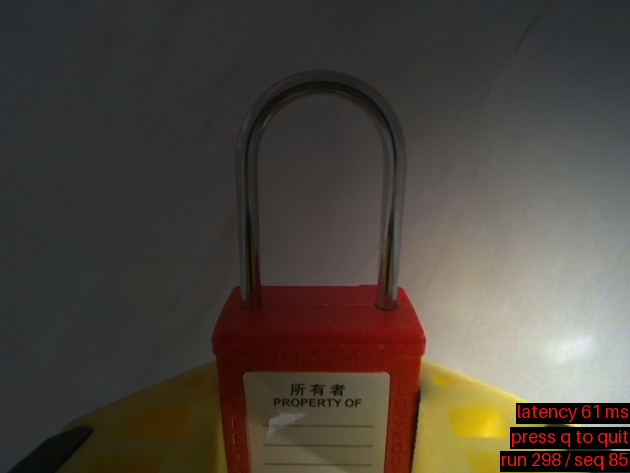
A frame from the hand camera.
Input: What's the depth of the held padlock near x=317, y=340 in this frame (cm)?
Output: Approximately 6.8 cm.
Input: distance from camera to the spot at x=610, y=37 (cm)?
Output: Approximately 8.1 cm.
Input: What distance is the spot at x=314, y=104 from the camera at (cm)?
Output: Approximately 10.1 cm.
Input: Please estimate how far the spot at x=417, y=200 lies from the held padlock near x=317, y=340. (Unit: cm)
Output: Approximately 5.2 cm.
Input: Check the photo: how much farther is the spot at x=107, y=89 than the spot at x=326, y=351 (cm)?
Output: Approximately 4.6 cm.
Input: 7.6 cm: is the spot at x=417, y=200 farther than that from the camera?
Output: Yes.
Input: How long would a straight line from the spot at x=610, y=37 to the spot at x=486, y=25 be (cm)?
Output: Approximately 2.5 cm.
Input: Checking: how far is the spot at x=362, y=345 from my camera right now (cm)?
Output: Approximately 6.8 cm.
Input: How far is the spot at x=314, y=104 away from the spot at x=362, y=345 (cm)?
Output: Approximately 6.3 cm.
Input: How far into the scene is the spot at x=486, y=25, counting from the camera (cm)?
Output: Approximately 8.5 cm.
